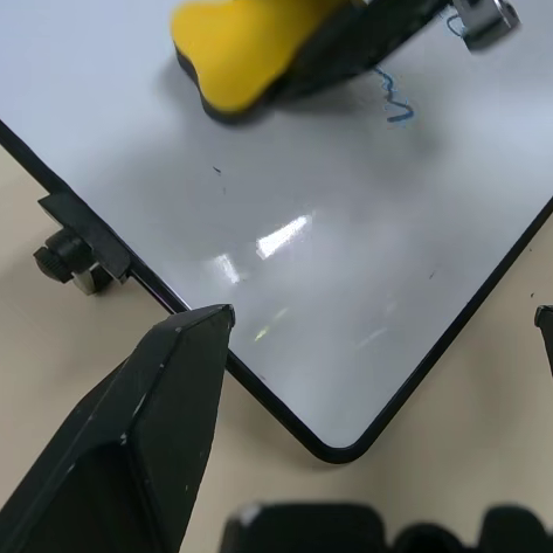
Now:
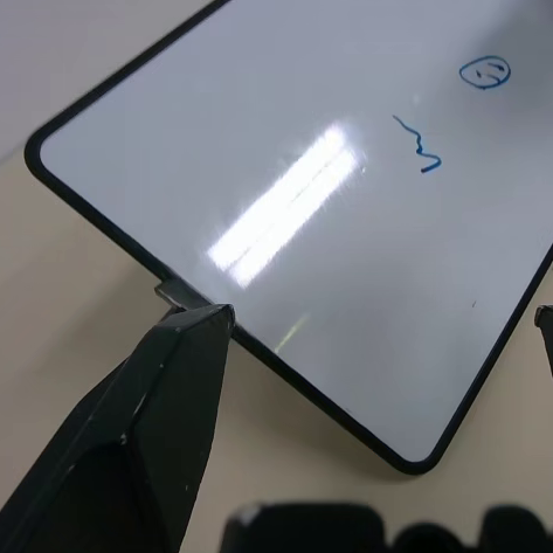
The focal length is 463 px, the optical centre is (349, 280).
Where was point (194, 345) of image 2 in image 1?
on the gripper
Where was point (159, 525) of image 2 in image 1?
on the gripper
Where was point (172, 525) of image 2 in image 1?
on the gripper
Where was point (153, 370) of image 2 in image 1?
on the gripper
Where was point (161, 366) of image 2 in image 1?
on the gripper
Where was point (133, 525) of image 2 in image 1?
on the gripper
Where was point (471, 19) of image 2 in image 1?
out of view
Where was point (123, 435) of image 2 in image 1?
on the gripper
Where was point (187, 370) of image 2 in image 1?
on the gripper
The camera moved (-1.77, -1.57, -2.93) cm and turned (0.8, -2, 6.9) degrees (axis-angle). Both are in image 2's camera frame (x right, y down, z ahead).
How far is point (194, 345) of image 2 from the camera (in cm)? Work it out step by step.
Match in image 1: it moves with the camera, so can't triangulate
Depth by eye ≈ 7.9 cm
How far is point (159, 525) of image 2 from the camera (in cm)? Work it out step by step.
Match in image 1: it moves with the camera, so can't triangulate
Depth by eye ≈ 6.5 cm
